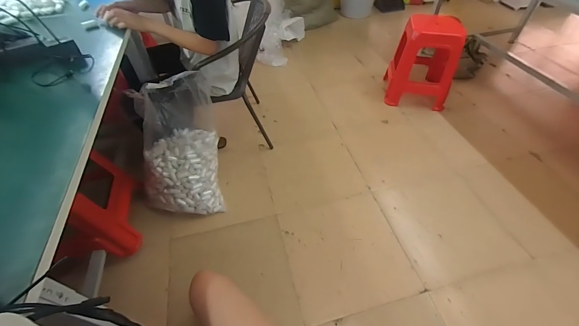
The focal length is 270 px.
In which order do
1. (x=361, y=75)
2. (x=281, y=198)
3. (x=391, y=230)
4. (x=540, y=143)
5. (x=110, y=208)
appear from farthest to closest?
(x=361, y=75), (x=540, y=143), (x=281, y=198), (x=391, y=230), (x=110, y=208)

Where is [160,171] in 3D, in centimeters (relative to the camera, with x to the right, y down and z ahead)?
(-55.5, 3.7, 116.1)

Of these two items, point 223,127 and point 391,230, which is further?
point 223,127

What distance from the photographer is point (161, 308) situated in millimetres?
971

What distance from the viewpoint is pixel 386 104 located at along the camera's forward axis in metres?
1.868

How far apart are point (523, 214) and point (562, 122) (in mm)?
927

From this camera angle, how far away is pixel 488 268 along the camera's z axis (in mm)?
1101

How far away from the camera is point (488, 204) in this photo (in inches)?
49.10

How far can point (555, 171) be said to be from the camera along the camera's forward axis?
1454 millimetres

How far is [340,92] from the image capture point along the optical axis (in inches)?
79.92

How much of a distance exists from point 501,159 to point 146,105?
196.3 centimetres

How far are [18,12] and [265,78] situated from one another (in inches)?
55.54

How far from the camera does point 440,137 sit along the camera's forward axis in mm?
1608

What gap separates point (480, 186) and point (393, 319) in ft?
2.539

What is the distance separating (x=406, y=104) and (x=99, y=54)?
1.682 m

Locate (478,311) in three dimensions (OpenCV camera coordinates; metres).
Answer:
(0.703, 0.553, 1.003)

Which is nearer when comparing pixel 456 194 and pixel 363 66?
pixel 456 194

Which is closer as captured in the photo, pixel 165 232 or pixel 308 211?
pixel 165 232

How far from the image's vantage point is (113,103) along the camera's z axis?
1.245 m

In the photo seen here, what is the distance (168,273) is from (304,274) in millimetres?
535

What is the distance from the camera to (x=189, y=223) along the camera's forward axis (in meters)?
1.221

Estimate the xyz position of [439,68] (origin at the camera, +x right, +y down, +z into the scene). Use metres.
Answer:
(1.060, -0.666, 1.898)

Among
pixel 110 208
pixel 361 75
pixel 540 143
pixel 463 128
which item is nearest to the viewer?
pixel 110 208
